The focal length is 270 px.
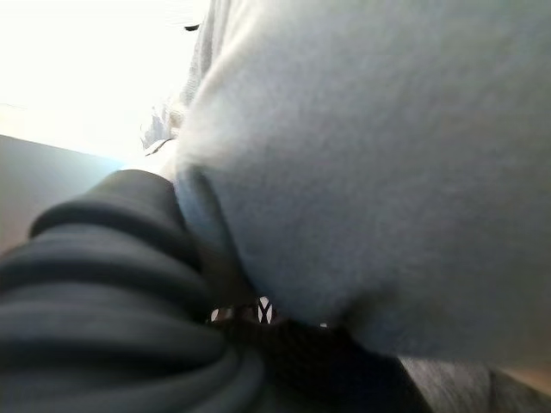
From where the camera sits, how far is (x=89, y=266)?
0.045 m

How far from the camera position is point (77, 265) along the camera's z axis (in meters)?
0.044

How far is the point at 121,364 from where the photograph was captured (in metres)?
0.041

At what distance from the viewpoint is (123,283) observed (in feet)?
0.152

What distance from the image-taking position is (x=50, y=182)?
2.458 feet

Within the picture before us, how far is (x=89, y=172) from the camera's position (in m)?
0.777

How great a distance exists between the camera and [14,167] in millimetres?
727

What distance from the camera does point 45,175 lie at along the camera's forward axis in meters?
0.747

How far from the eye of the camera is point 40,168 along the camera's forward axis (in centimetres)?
74.5
